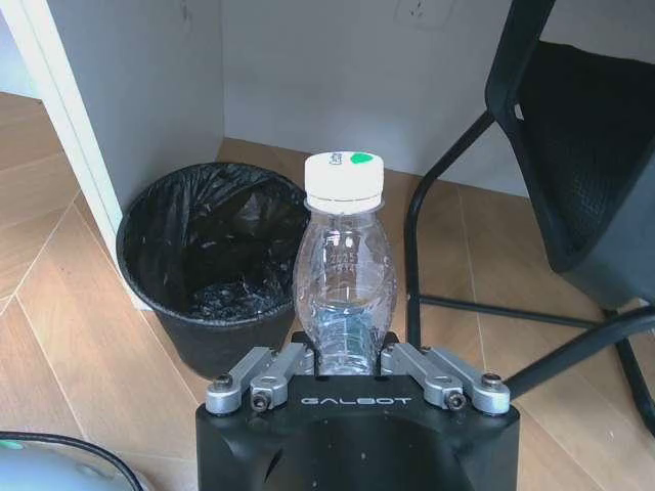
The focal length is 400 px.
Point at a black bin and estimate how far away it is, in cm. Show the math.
Location: (208, 240)
Opposite edges: (191, 368), (222, 162)
Size in the image = √((222 - 191)² + (368 - 162)²) = 208 px
Physical size ≈ 31.7 cm
Distance from the camera = focal length · physical size / size in the image = 400 · 31.7 / 208 = 61.0 cm
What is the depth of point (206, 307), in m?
0.724
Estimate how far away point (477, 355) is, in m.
0.755
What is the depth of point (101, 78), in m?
0.406
